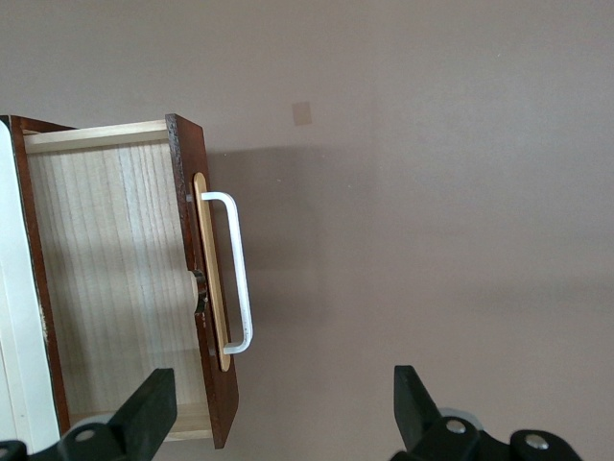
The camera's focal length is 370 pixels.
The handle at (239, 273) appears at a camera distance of 37.2 cm.
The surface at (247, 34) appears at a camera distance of 47.6 cm.
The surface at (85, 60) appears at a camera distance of 49.4 cm.
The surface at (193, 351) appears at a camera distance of 41.5 cm.
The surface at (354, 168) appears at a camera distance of 49.5 cm.
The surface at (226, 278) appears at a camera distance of 51.3 cm.
